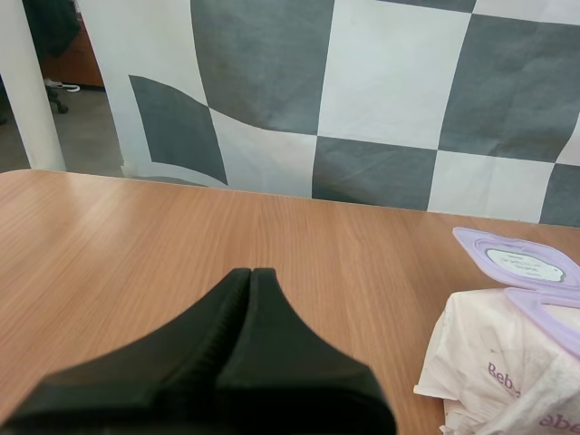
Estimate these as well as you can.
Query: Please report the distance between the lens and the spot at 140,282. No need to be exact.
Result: 30 cm
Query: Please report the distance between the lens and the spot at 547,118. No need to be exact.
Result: 43 cm
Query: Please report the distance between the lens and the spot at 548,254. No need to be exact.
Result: 29 cm
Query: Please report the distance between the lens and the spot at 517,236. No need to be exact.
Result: 43 cm
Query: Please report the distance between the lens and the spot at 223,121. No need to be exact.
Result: 44 cm
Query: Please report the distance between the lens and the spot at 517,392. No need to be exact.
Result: 19 cm
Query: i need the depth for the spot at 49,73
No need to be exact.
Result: 262 cm
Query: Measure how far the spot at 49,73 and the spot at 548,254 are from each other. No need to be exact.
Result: 330 cm
